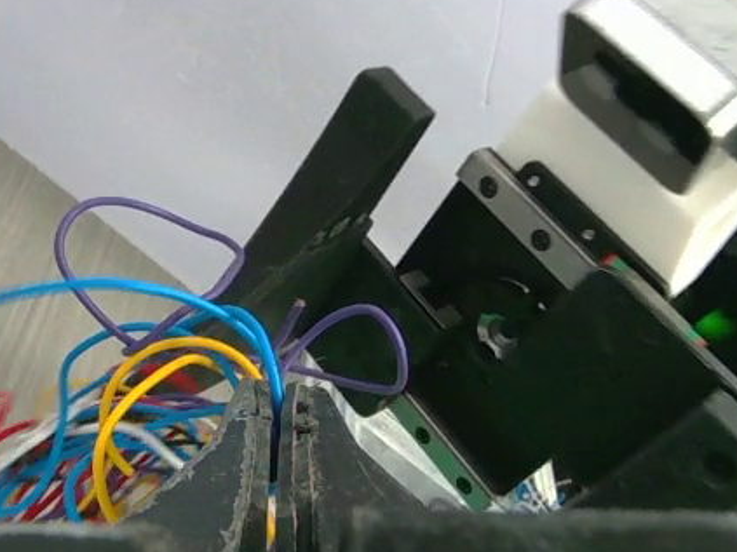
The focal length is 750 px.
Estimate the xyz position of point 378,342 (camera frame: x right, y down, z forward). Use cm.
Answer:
(0.3, 2.0, 23.3)

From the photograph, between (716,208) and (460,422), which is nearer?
(716,208)

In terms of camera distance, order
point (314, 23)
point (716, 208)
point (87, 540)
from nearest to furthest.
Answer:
point (87, 540) → point (716, 208) → point (314, 23)

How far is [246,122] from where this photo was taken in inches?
25.17

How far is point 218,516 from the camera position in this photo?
0.077 metres

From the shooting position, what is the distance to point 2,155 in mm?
578

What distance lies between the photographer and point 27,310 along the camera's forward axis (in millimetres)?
531

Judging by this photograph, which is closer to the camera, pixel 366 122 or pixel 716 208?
pixel 716 208

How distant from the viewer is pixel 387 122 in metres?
0.194

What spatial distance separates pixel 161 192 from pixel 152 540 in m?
0.681

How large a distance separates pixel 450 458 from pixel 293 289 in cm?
7.3

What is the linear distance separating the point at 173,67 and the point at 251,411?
1.772ft

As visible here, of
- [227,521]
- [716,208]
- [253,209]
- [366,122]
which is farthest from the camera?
[253,209]

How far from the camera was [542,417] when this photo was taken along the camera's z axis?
20.3 cm

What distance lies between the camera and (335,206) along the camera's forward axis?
0.657 feet

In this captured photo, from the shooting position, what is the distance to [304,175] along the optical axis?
0.672 feet

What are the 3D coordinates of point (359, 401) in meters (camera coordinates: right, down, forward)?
(-0.003, 0.041, 0.246)

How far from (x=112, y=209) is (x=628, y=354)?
54.0cm

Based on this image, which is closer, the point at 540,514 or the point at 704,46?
the point at 540,514

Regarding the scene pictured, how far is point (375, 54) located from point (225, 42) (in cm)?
11.9

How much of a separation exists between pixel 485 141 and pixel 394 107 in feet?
1.587

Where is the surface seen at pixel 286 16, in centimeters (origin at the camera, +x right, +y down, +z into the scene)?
(-6.4, -19.9, 57.9)

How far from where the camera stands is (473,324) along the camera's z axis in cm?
22.3
